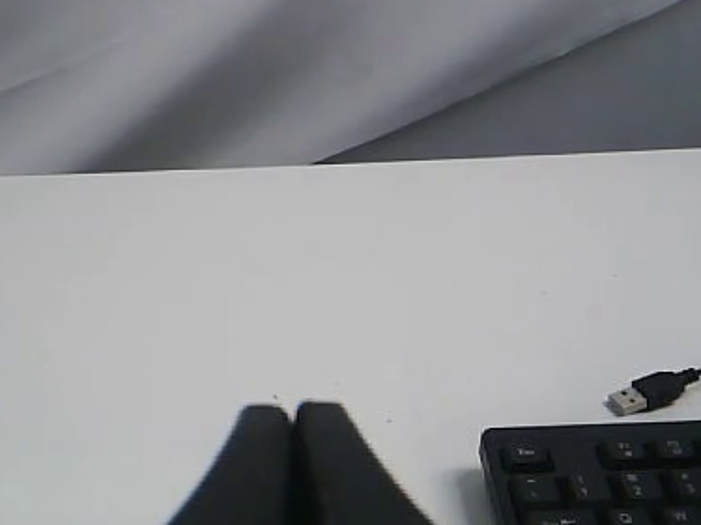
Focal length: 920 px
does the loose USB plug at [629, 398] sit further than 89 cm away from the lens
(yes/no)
no

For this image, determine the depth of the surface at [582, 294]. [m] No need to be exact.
0.52 m

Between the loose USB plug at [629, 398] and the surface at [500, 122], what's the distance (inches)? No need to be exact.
21 in

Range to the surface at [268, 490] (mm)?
96 mm

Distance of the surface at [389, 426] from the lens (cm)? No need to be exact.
42 cm

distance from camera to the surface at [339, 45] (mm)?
826 mm

